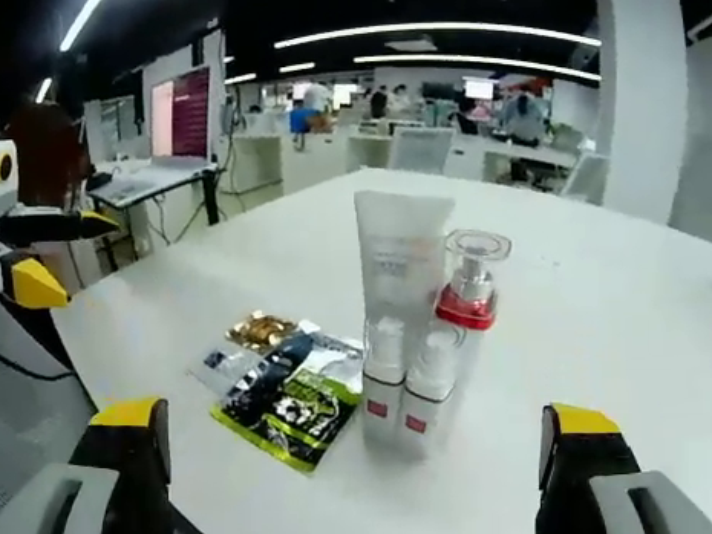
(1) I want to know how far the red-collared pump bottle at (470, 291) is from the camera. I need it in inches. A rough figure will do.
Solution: 7
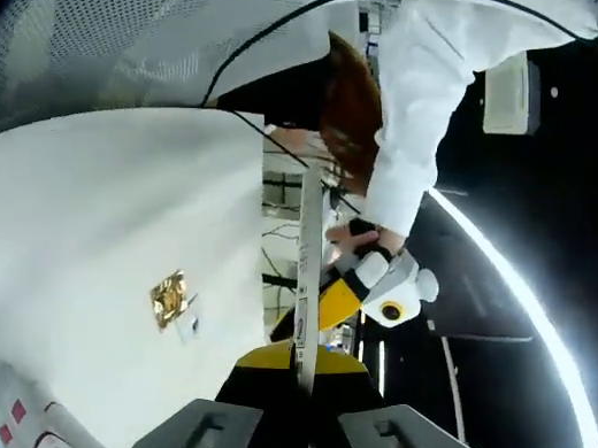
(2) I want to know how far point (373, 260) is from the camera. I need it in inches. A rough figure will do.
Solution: 8
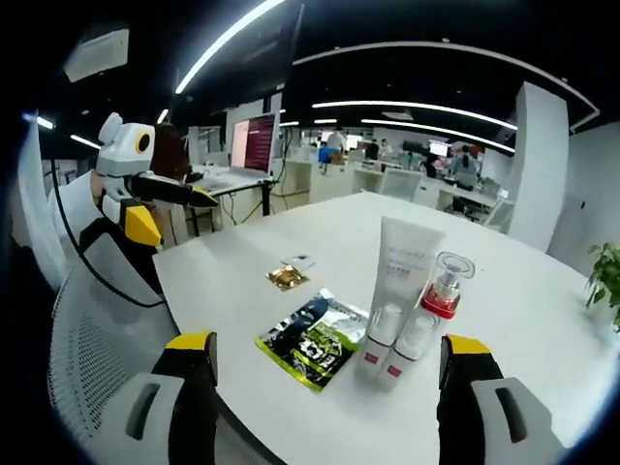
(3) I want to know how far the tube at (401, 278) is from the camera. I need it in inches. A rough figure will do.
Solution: 7
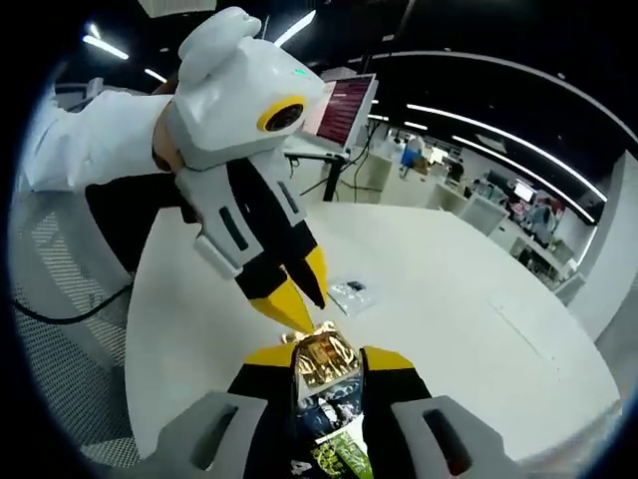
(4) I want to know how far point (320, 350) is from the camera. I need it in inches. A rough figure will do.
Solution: 8
